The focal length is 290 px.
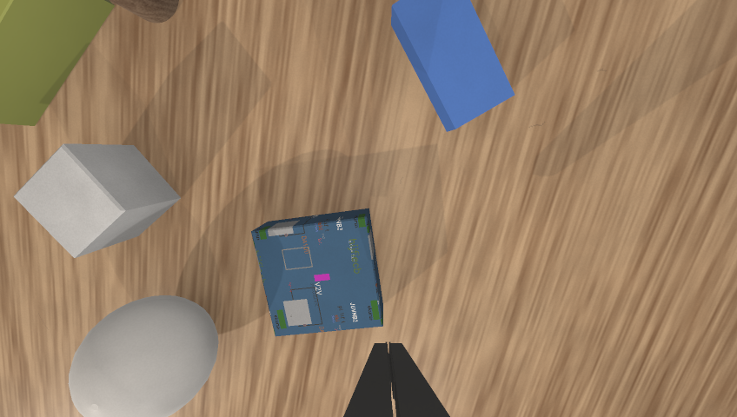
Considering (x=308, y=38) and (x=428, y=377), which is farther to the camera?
(x=428, y=377)

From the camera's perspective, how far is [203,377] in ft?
0.526

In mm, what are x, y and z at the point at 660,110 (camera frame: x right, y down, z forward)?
(157, -53, 154)

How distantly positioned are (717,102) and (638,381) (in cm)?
17.3

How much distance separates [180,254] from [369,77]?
16.4cm

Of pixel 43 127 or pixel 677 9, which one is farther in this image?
pixel 43 127

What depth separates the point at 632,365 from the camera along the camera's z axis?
0.604ft

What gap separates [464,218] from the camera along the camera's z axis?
17.2 cm

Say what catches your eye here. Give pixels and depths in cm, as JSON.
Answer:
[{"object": "block", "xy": [451, 57], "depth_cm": 13.5}, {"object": "box", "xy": [320, 273], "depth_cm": 15.8}, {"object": "ball", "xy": [144, 359], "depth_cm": 13.8}]

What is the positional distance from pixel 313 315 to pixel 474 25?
169 millimetres

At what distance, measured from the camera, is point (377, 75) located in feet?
0.521

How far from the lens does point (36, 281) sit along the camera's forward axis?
0.198 metres

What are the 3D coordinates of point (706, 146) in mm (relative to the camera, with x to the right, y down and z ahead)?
(184, -34, 156)

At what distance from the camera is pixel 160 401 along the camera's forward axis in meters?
0.141

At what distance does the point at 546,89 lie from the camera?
6.11 inches

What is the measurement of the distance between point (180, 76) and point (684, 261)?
0.314 metres

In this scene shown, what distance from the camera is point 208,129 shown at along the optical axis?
17.0cm
